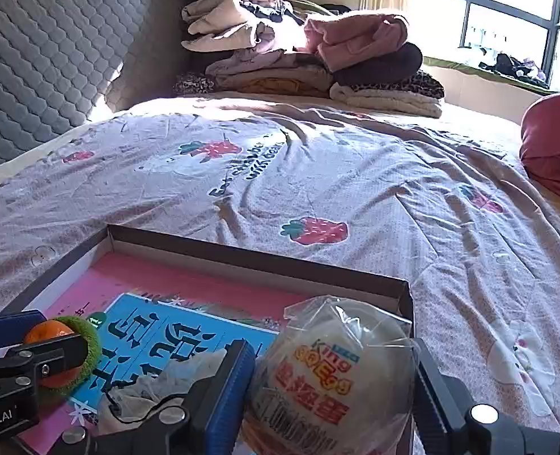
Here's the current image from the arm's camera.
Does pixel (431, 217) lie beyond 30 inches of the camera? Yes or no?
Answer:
No
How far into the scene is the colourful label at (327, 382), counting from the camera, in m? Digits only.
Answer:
0.084
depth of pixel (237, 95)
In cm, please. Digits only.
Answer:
113.0
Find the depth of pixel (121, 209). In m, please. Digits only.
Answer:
0.400
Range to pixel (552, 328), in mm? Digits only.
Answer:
234
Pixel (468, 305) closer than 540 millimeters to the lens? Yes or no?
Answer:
Yes
